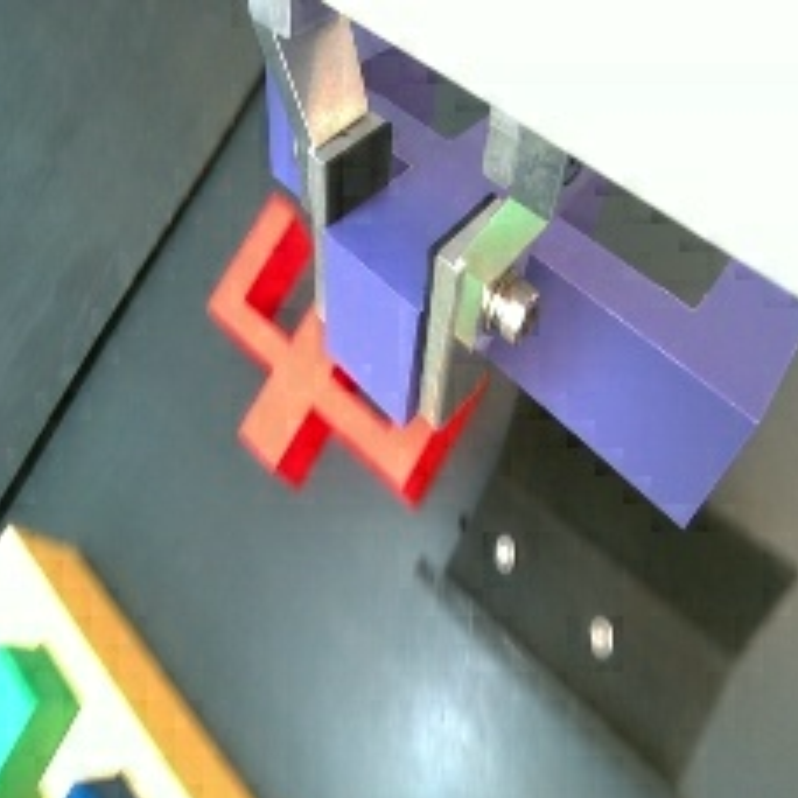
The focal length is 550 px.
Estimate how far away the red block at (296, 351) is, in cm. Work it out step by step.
Actual size ~ 15.9 cm
Endpoints: (221, 279), (428, 478)
Apparent size = sqrt((428 - 221)**2 + (478 - 279)**2) = 287 px
Distance = focal length * actual size / apparent size = 550 * 15.9 / 287 = 30.5 cm
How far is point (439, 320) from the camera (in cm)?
12.7
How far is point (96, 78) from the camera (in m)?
0.36
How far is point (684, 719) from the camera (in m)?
0.23
